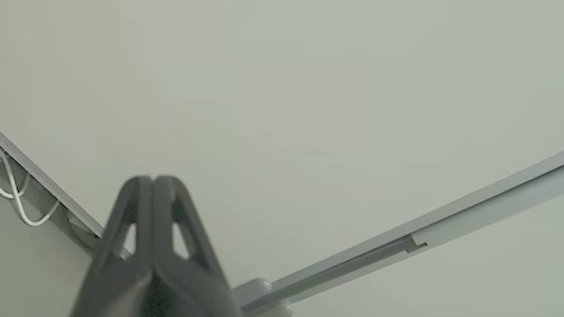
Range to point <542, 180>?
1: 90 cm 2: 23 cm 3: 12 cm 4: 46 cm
1
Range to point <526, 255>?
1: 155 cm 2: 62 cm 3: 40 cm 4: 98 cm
4
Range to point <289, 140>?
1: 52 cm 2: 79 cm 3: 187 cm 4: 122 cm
2
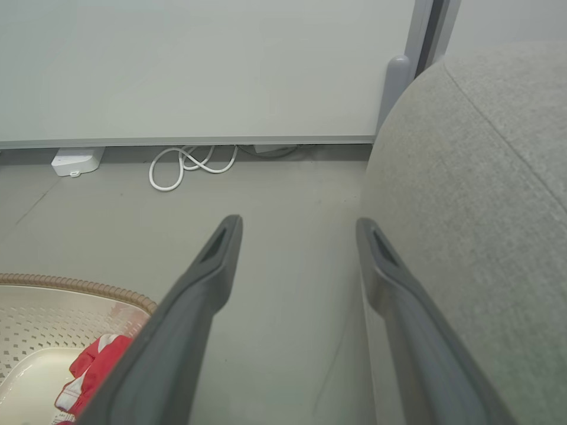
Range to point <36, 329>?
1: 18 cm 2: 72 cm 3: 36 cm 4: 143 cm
3
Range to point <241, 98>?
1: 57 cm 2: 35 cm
1
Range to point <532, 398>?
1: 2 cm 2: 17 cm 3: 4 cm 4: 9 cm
4
